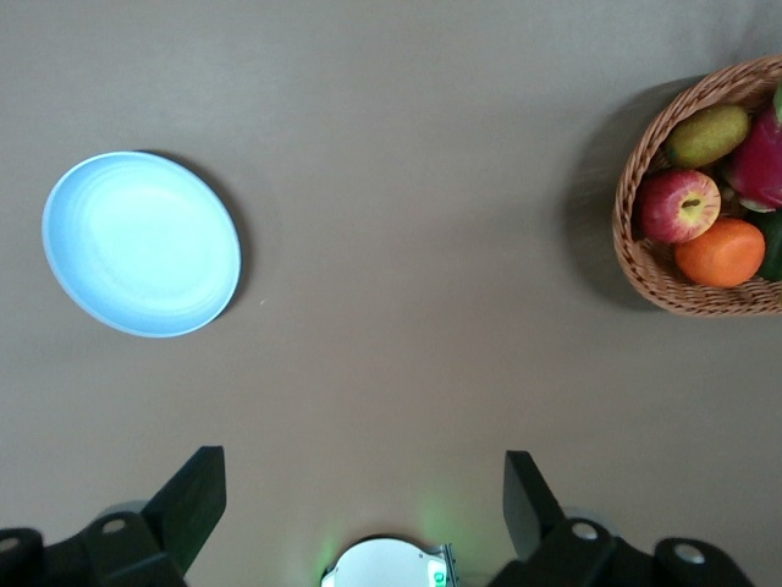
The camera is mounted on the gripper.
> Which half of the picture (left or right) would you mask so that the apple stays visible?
left
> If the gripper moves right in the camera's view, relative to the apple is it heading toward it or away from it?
toward it
